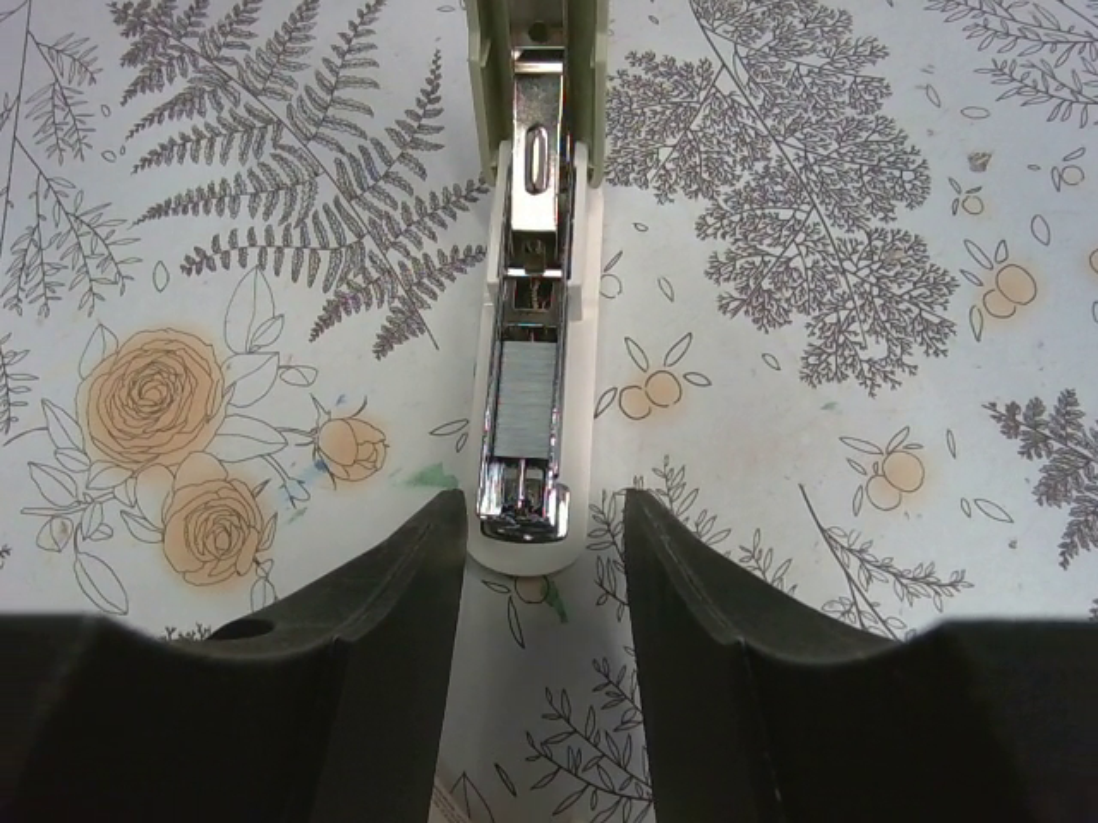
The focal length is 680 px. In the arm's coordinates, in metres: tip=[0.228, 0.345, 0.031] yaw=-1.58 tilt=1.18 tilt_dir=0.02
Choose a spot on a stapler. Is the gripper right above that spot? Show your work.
Stapler: pixel (536, 50)
Where the gripper would land: (543, 505)
Offset right in the picture ≈ 0.000 m
Offset up in the picture ≈ 0.089 m
Picture right, in the arm's axes = (cos(yaw), sin(yaw)) = (cos(-1.58), sin(-1.58)) = (-0.009, -1.000)
Picture up, in the arm's axes = (-sin(yaw), cos(yaw)) = (1.000, -0.009)
Move = offset right · picture right + offset up · picture up = 0.000 · (-0.009, -1.000) + 0.089 · (1.000, -0.009) = (0.089, -0.001) m
Goal = tip + move = (0.228, 0.345) + (0.089, -0.001) = (0.317, 0.344) m
Distance to move = √(0.089² + (-0.001)²) = 0.089 m
Lined up (within 0.02 m)? 0.089 ≥ 0.02, so no
